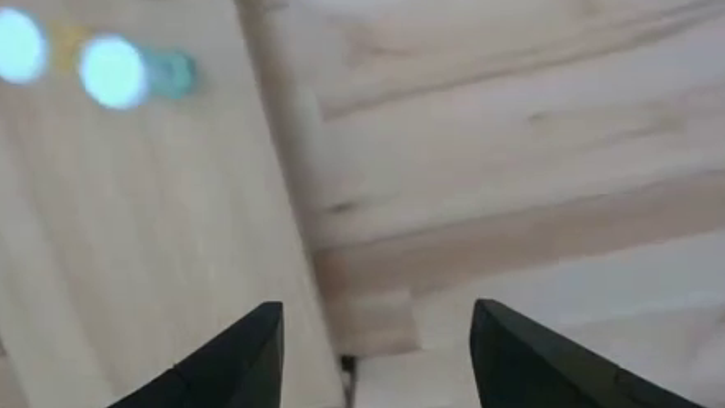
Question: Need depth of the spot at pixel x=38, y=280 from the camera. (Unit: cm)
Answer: 29.2 centimeters

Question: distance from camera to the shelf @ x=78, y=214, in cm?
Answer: 28.1 centimeters

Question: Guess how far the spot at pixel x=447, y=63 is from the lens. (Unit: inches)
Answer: 11.8 inches

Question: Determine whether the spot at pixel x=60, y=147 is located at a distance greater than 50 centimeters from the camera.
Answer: nope

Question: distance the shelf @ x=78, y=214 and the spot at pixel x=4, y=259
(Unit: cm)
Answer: 5.6 centimeters

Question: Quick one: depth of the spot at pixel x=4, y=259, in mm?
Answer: 290 millimeters

